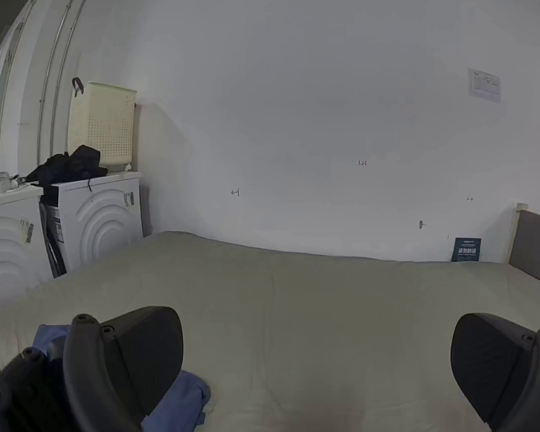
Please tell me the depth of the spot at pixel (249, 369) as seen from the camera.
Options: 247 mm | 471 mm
471 mm
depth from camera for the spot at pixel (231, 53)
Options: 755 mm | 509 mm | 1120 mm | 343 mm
1120 mm
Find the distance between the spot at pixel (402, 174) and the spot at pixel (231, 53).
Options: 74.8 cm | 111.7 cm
111.7 cm
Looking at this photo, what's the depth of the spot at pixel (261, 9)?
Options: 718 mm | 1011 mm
1011 mm
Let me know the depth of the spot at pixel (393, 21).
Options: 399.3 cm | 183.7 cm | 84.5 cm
84.5 cm
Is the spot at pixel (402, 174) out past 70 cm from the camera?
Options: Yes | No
Yes
